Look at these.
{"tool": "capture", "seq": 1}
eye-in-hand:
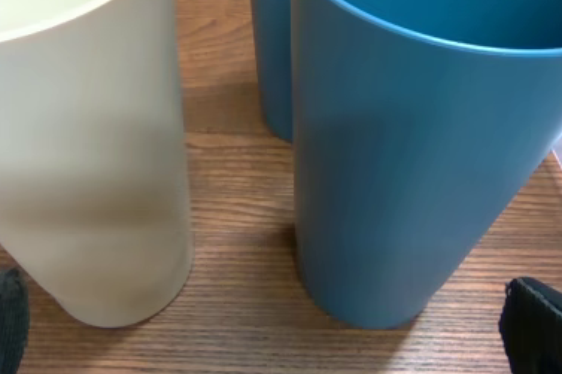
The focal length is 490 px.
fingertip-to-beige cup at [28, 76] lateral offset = 52 millimetres to the left.
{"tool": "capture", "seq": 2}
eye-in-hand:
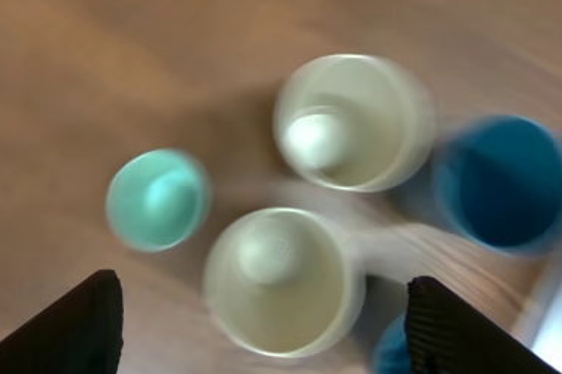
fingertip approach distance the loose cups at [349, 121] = 340 millimetres.
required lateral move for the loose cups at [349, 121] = Right.
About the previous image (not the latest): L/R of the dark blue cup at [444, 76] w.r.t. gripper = Right.
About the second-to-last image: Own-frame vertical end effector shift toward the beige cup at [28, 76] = Up.
